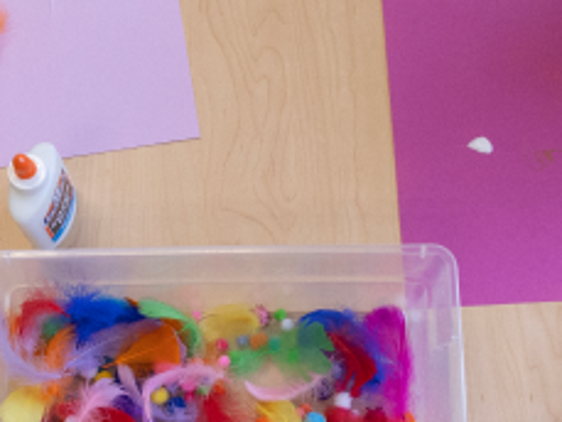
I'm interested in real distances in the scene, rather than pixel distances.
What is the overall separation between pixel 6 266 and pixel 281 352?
25 cm

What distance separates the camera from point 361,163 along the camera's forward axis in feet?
3.13

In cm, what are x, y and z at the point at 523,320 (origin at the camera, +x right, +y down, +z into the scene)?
(23, 10, 91)

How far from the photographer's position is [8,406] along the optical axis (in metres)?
0.84

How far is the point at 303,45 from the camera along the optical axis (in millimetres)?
989

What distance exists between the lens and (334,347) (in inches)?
34.1

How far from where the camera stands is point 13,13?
998 mm

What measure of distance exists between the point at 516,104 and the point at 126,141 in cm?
38

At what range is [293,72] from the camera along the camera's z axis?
0.98 m

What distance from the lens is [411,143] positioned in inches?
37.6

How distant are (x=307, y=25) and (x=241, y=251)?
0.83 ft

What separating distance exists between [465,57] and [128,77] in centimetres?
33

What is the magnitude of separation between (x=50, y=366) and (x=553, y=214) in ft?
1.56

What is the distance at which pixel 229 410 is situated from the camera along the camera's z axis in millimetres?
854

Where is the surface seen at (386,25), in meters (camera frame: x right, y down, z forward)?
(0.11, -0.18, 0.99)

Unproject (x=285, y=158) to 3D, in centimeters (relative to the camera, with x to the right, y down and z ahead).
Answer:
(1, -5, 96)

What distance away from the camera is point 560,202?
3.07 feet

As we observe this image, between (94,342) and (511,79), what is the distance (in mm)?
465
